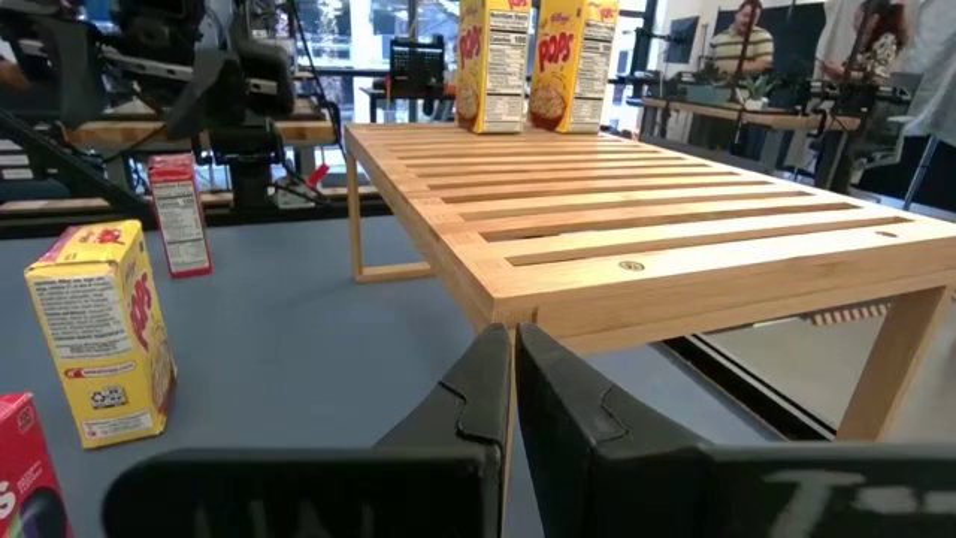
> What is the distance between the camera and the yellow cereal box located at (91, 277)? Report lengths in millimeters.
259 millimeters
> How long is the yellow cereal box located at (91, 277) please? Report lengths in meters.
0.14 meters
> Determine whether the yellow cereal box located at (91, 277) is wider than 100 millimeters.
No
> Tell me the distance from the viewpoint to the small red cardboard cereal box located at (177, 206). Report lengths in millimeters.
510 millimeters
